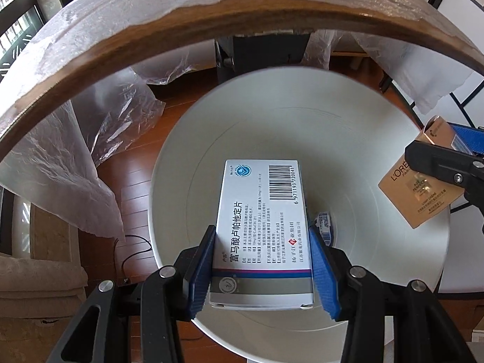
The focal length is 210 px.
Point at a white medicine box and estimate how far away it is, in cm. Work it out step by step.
Location: (263, 229)
Edge pixels: (216, 234), (308, 234)
Apparent size = 308 - 216 = 92 px
Real size ≈ 4.6 cm
Distance = focal length · real size / apparent size = 210 · 4.6 / 92 = 10.5 cm
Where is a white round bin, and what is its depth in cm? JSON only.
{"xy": [385, 149], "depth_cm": 21.1}
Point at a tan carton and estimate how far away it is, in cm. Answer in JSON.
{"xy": [419, 190], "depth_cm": 11.0}
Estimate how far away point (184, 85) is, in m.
1.116
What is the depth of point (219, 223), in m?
0.108
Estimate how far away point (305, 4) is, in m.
0.087
